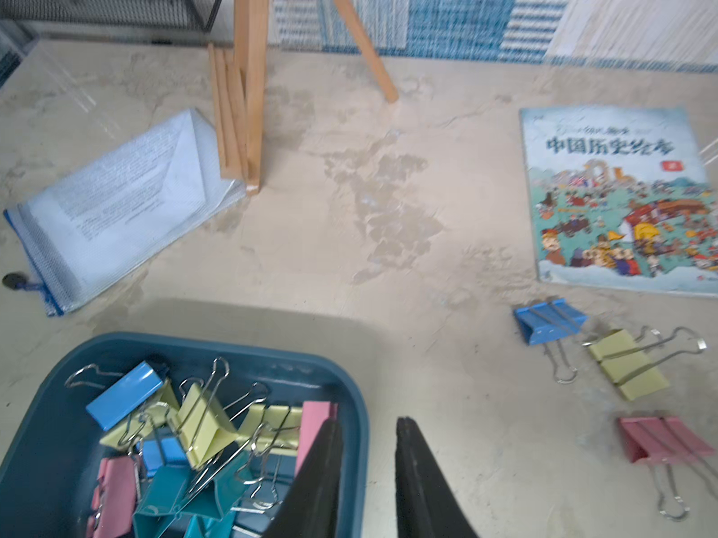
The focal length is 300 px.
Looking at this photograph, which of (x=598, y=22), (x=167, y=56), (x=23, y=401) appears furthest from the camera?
(x=167, y=56)

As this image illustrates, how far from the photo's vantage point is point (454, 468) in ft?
0.824

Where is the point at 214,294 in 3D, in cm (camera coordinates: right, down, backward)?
(-15.0, 2.5, -32.3)

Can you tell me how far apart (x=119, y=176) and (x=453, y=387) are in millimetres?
443

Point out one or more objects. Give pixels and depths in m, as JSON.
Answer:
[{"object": "wooden easel", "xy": [248, 93], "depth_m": 0.286}]

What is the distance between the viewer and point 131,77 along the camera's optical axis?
46.7cm

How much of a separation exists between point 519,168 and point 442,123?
113mm

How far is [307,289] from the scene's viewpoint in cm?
31.9

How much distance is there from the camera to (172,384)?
287 mm

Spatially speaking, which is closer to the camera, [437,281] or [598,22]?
[437,281]

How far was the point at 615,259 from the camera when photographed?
306mm

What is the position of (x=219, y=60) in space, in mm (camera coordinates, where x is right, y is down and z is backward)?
(-173, -243, -382)

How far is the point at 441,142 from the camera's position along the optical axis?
384mm

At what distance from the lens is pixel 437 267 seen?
319 millimetres

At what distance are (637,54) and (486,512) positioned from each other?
1.957 feet

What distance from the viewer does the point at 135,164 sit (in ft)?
1.265

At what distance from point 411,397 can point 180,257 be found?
0.923 ft

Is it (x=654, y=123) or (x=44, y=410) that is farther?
(x=654, y=123)
